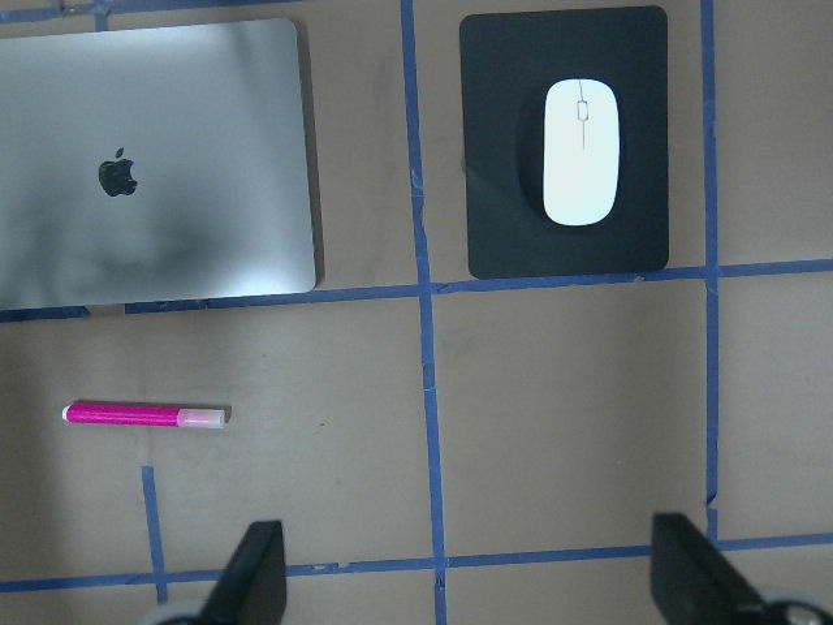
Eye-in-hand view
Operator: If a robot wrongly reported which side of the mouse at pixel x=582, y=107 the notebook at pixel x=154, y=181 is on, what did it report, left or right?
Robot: right
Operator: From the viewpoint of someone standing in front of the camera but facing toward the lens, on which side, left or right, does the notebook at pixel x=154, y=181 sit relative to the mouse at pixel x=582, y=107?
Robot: right
